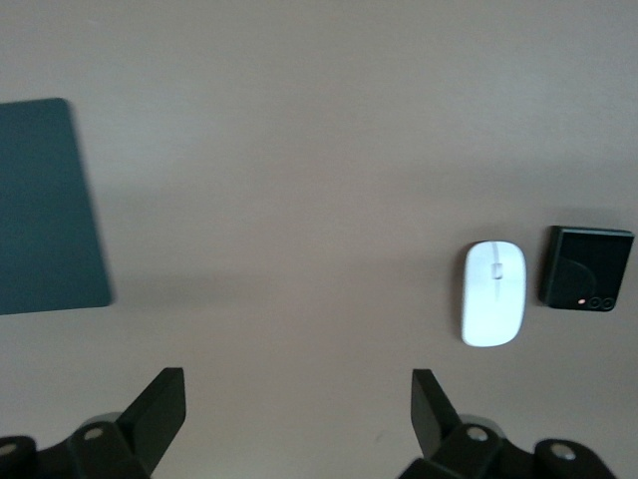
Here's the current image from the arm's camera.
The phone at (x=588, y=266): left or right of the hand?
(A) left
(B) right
(B) right
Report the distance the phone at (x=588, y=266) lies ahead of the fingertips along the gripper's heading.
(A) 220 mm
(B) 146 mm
(A) 220 mm
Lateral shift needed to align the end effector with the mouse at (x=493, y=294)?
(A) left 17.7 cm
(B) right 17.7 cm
(B) right 17.7 cm
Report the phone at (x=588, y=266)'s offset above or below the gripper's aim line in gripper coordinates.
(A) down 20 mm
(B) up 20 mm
(B) up 20 mm
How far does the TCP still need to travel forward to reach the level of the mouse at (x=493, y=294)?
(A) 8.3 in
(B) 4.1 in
(A) 8.3 in
